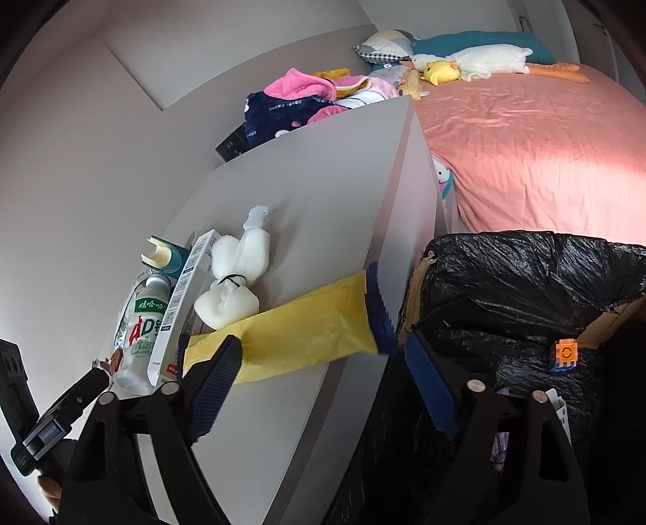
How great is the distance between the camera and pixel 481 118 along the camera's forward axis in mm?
600

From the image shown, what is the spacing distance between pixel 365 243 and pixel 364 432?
0.14 metres

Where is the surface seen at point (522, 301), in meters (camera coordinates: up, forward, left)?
(-0.032, 0.207, -0.220)

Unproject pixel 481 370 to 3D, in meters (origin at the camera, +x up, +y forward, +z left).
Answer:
(-0.133, 0.266, -0.214)

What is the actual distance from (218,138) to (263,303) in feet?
1.93

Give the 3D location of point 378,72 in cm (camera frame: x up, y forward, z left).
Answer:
(124.1, 114.0, -34.4)

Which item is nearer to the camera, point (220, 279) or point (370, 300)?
point (370, 300)

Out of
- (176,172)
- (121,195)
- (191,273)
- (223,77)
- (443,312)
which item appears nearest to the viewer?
(191,273)

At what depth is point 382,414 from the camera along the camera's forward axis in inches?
6.77

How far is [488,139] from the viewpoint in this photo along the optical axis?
1.756 feet

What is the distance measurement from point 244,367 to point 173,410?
6.9cm

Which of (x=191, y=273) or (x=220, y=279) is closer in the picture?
(x=220, y=279)

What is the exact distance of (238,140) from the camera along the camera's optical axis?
59.1 cm

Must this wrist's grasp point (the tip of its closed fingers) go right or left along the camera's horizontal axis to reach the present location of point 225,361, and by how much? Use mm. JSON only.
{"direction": "left", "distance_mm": 43}

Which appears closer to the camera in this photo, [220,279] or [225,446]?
[225,446]

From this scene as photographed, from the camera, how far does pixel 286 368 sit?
0.12 meters

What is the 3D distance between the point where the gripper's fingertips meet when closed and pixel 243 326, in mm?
47

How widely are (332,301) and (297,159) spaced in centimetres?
23.3

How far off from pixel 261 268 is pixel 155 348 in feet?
0.36

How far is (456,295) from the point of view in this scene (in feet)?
0.80

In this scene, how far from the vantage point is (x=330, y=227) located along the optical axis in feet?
0.57

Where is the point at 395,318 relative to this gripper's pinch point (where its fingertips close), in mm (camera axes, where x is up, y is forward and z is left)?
(-2, 67, -59)

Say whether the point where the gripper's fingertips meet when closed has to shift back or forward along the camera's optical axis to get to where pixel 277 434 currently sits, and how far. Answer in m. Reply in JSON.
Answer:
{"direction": "back", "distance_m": 0.025}

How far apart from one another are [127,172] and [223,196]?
27.8cm

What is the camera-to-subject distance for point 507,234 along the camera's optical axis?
0.603ft

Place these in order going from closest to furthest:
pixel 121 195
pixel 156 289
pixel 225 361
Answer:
pixel 225 361, pixel 156 289, pixel 121 195

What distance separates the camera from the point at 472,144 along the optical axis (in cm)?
55.3
